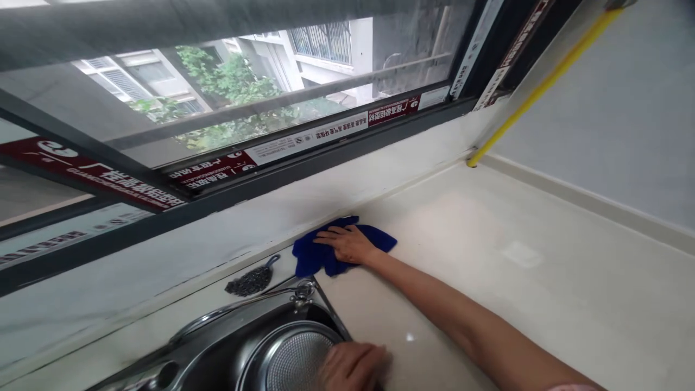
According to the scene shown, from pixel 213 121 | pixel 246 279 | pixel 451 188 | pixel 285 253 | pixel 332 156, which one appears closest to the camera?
pixel 213 121

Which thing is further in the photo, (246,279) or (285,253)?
(285,253)

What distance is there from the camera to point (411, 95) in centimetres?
33.2

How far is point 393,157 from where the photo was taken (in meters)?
0.477

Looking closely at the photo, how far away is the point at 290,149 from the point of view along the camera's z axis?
0.953 ft

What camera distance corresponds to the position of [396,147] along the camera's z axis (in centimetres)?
46.6

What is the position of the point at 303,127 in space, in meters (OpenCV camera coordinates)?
(-0.077, -0.139, 0.274)

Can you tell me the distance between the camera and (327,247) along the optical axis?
16.79 inches

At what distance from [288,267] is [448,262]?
0.369 meters

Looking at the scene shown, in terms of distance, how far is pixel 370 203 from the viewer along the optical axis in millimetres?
506

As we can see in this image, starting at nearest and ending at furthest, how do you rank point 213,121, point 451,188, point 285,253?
point 213,121
point 285,253
point 451,188

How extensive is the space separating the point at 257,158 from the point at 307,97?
0.137 meters

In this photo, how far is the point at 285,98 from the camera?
0.238 meters

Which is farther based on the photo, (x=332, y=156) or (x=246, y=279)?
(x=246, y=279)

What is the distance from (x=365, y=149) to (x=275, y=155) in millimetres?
154

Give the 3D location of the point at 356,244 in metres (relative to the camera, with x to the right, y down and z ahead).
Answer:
(0.007, 0.145, 0.397)

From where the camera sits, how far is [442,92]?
0.366 meters

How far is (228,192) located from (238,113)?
14.2cm

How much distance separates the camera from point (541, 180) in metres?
0.519

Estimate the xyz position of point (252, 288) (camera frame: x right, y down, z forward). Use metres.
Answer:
(-0.208, 0.253, 0.366)

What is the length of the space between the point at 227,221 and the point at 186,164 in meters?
0.209

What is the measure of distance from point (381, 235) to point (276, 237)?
25.9cm

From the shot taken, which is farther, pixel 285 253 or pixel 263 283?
pixel 285 253
